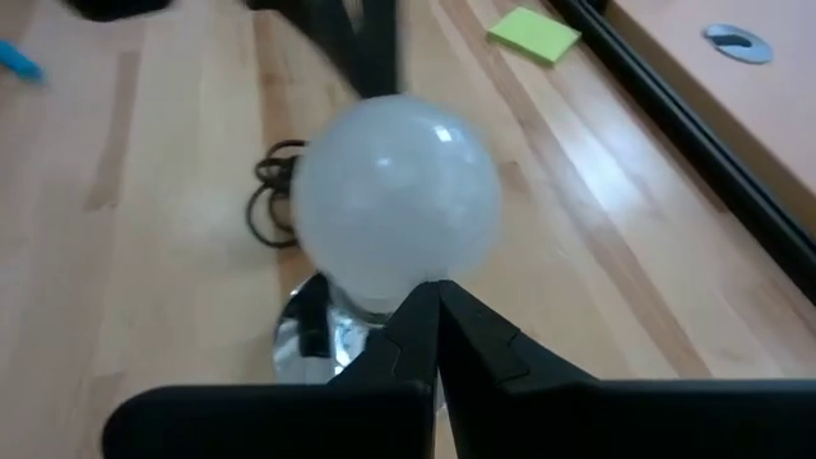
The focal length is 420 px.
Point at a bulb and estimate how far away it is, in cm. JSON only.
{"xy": [398, 195], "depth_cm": 11.6}
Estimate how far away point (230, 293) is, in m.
0.233
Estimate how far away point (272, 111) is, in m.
0.320
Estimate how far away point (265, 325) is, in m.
0.225
